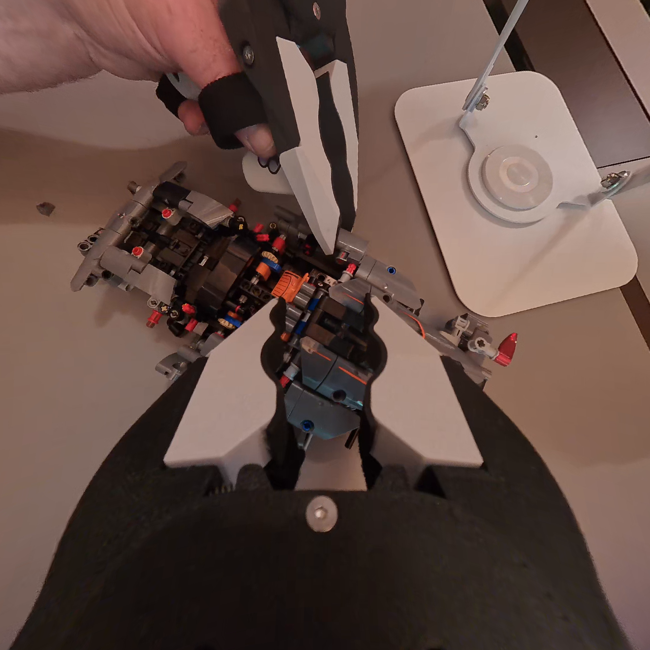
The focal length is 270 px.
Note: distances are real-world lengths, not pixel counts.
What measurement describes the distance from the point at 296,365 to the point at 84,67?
0.707 feet

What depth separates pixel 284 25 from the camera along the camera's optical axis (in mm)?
120

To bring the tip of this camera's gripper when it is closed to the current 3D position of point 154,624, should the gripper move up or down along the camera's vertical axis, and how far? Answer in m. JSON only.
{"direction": "down", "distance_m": 0.056}

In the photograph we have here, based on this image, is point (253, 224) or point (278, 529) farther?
point (253, 224)

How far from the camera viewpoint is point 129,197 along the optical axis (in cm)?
22.5

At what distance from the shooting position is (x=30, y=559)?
0.570ft

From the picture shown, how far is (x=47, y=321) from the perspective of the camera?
20.3cm

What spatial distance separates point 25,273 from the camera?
0.208 meters

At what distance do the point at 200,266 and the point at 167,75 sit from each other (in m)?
0.127

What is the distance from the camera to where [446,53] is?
0.273 metres

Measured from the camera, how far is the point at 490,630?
0.123 feet

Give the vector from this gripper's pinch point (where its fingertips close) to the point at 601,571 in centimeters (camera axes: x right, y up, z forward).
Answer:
(19.3, -18.7, 3.8)

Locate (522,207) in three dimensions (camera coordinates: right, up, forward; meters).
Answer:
(0.168, 0.100, 0.232)

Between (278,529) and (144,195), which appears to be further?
(144,195)

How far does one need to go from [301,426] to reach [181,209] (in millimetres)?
161

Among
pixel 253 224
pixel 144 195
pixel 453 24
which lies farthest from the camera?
pixel 453 24

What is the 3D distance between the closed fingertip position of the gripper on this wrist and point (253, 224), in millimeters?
118

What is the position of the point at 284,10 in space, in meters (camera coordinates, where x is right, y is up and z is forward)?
(-0.018, 0.141, 0.122)

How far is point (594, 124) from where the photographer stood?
26.6 cm

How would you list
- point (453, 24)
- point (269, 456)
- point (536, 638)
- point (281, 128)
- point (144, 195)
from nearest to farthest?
point (536, 638)
point (269, 456)
point (281, 128)
point (144, 195)
point (453, 24)

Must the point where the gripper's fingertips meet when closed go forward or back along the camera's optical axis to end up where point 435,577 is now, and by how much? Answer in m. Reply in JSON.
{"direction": "back", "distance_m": 0.110}

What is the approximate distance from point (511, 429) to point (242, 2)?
6.89 inches

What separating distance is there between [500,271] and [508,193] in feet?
0.225

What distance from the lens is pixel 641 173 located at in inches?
8.19

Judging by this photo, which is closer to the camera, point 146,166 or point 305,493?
point 305,493

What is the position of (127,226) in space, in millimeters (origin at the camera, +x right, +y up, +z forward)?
(-132, 66, 182)

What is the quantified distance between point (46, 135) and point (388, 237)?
0.302m
